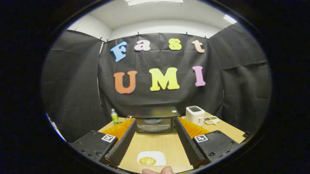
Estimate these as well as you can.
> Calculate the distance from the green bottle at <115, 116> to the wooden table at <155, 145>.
17.0 inches.
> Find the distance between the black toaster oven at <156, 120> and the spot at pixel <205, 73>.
35.0 inches.
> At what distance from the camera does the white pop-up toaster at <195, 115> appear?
19.1 inches.
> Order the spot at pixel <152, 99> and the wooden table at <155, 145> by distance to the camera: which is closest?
The wooden table at <155, 145>.
